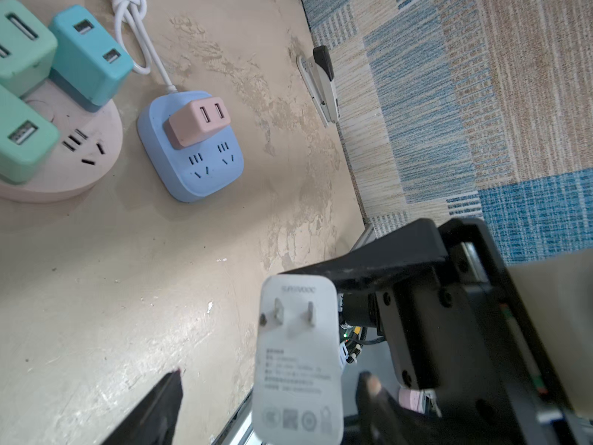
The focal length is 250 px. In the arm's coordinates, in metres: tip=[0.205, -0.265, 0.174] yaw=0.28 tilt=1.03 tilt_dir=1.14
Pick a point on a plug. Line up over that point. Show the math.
Plug: pixel (94, 64)
Spot straight below the gripper: (267, 359)
Offset right in the picture ≈ -0.051 m
Offset up in the picture ≈ 0.148 m
Picture right, in the arm's axes = (cos(yaw), sin(yaw)) = (cos(0.28), sin(0.28)) = (0.961, 0.276)
Picture up, in the arm's axes = (-sin(yaw), cos(yaw)) = (-0.276, 0.961)
Move = offset right * picture right + offset up * picture up = -0.051 * (0.961, 0.276) + 0.148 * (-0.276, 0.961) = (-0.090, 0.128) m
New position = tip + move = (0.205, -0.265) + (-0.090, 0.128) = (0.115, -0.137) m
Length of the move = sqrt((-0.090)^2 + 0.128^2) = 0.156 m
Lined up before moving (within 0.02 m)? 0.156 >= 0.02, so no
